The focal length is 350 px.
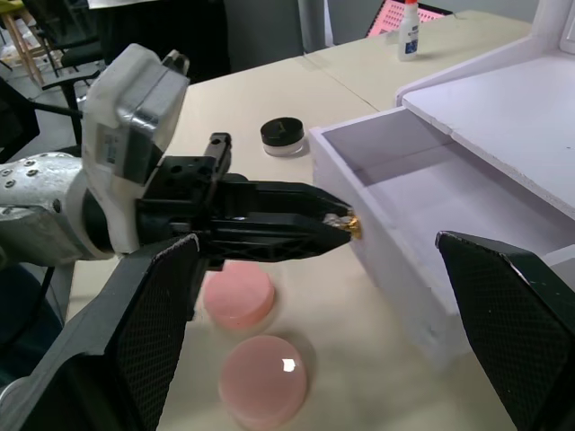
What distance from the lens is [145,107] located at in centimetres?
12.6

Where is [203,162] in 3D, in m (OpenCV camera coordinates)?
(-0.043, -0.025, 0.182)

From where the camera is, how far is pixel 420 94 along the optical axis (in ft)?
0.74

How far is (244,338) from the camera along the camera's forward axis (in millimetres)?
250

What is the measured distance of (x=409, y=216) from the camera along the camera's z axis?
0.683 feet

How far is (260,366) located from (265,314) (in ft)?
0.14

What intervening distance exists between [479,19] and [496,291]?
825 millimetres

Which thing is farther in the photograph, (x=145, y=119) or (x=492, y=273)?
(x=145, y=119)

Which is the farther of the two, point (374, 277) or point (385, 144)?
point (385, 144)

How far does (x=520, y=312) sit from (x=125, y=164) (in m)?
0.13

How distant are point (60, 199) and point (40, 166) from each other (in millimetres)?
32

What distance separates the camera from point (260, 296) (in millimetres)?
264

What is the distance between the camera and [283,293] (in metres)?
0.28

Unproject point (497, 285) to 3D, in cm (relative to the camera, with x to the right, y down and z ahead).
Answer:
(4.5, 1.6, 7.6)

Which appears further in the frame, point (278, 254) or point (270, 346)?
point (270, 346)

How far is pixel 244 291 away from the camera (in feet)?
0.89

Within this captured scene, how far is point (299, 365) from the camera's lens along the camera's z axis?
0.728ft

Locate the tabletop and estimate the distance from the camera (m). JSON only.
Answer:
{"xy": [377, 360], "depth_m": 0.224}
